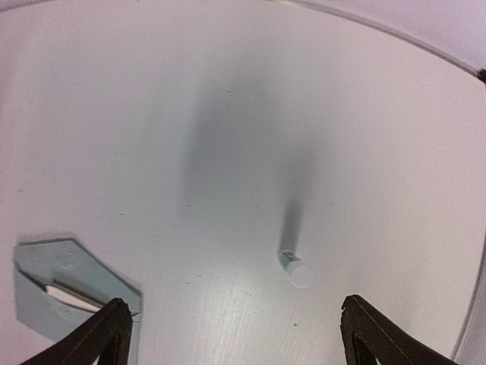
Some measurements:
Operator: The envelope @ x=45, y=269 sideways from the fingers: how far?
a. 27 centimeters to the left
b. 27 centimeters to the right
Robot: a
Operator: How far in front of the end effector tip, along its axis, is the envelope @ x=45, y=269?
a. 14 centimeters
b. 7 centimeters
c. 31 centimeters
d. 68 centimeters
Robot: a
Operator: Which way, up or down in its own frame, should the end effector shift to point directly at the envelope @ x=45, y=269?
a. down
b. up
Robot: a
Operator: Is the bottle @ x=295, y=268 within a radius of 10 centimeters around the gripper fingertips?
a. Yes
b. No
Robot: b
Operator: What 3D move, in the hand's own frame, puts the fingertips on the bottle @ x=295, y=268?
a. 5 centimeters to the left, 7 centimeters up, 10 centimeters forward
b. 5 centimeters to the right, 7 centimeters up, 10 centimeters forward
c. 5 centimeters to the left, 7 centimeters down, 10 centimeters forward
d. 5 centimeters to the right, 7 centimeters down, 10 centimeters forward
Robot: d
